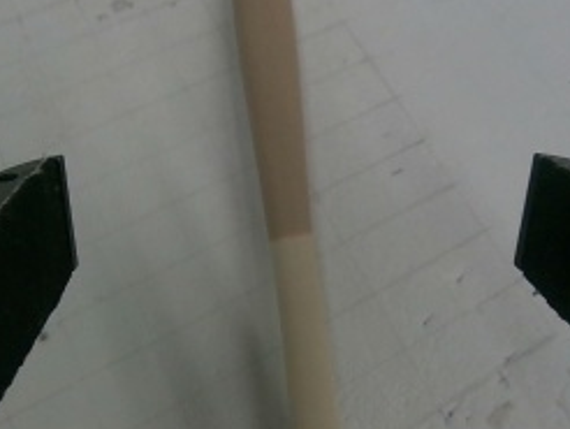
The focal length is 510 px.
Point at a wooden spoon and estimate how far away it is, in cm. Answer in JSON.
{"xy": [276, 147], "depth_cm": 17.8}
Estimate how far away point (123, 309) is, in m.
0.165
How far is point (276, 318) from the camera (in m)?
0.166
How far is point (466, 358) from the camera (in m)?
0.163
